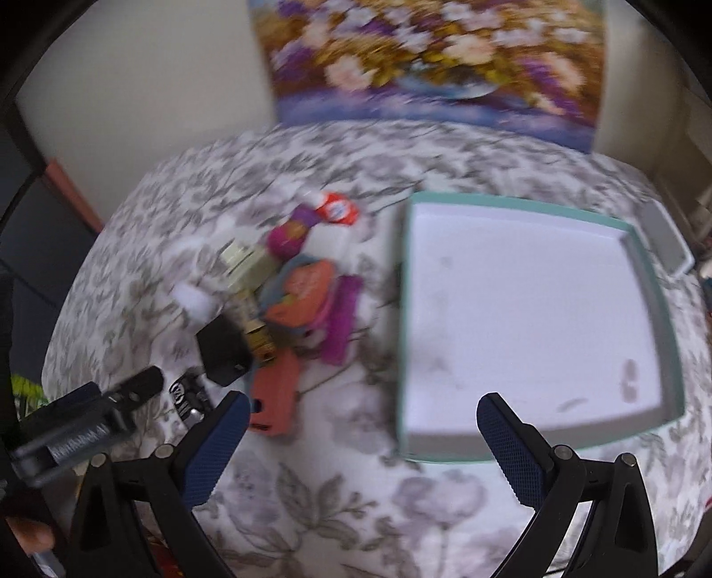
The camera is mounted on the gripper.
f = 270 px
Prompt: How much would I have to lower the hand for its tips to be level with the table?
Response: 7.5 centimeters

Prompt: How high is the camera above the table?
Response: 20.6 centimeters

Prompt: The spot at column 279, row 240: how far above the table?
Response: 3.1 centimeters

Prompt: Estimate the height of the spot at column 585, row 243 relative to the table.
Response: 0.0 centimeters

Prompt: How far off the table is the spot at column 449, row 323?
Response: 0.0 centimeters

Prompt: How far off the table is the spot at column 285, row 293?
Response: 4.3 centimeters

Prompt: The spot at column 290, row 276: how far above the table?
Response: 4.0 centimeters

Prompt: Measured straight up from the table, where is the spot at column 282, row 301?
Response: 4.5 centimeters

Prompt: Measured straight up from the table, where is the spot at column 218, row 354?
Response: 2.9 centimeters

